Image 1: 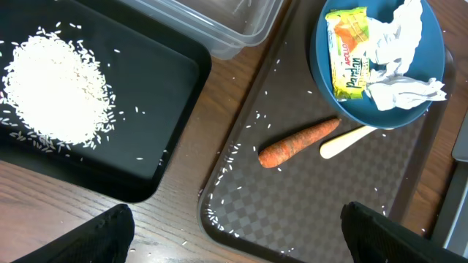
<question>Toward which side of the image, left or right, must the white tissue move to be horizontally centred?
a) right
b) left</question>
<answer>b</answer>
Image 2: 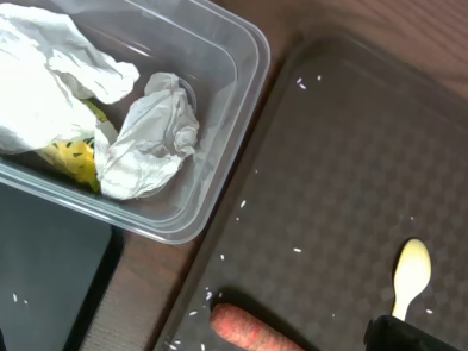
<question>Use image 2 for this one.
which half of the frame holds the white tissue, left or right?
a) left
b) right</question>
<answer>a</answer>
